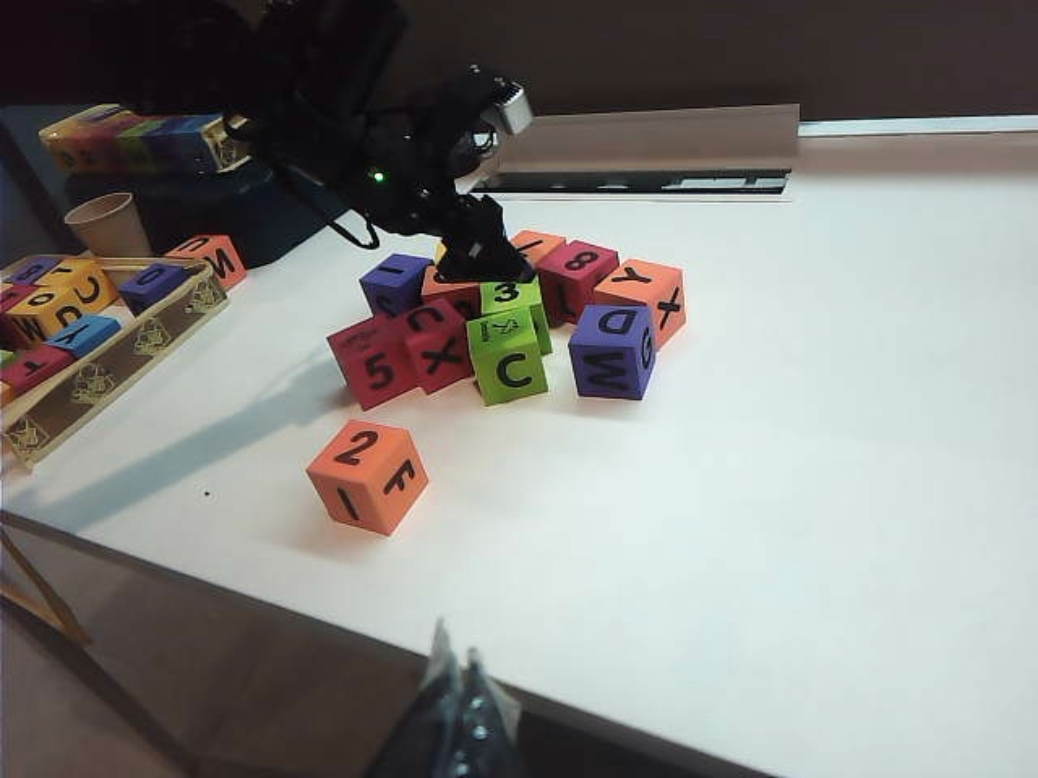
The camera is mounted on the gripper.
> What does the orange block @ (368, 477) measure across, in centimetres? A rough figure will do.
About 8 centimetres
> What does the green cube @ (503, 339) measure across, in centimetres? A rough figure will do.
About 5 centimetres
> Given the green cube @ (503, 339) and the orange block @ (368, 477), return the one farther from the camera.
The green cube
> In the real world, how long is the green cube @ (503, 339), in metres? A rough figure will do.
About 0.07 metres
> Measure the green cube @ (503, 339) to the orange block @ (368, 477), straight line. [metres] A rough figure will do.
About 0.15 metres
